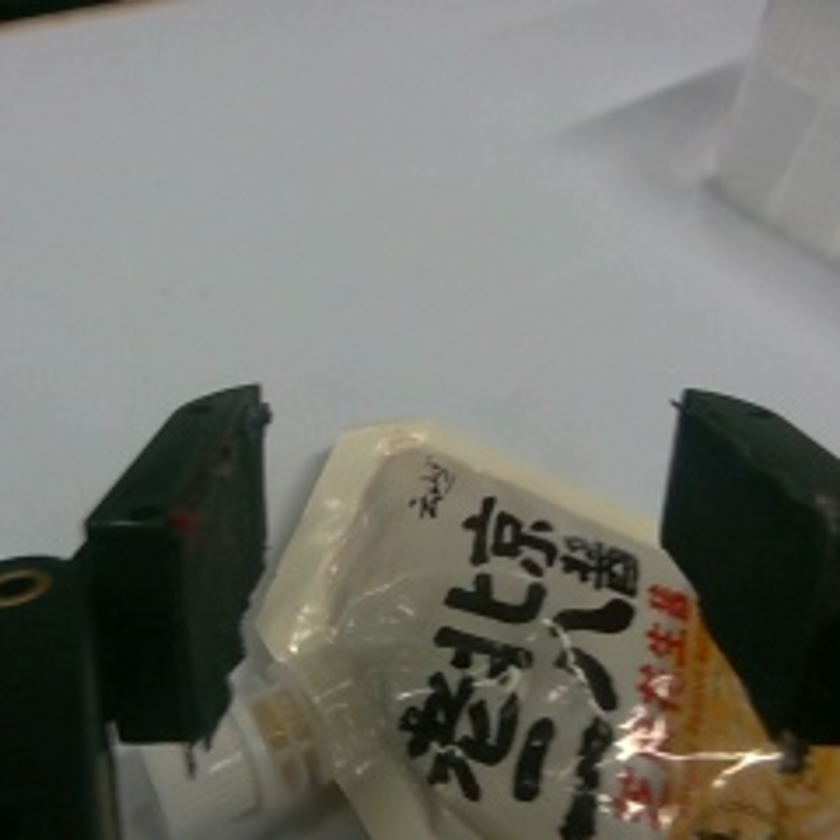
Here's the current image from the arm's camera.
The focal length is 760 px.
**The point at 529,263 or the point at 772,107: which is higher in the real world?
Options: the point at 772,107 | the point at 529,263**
the point at 772,107

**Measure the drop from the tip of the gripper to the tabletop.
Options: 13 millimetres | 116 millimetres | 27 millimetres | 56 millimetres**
56 millimetres

